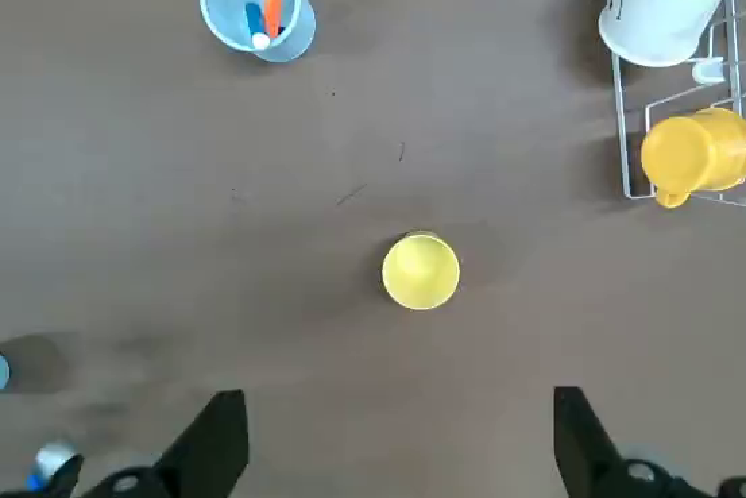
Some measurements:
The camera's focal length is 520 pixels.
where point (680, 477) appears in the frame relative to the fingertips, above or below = Below.
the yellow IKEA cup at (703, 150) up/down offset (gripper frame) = Up by 70 mm.
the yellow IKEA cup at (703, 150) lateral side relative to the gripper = Right.
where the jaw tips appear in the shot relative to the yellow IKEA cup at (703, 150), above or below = Below.
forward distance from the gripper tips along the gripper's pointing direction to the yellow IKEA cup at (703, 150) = 278 mm.
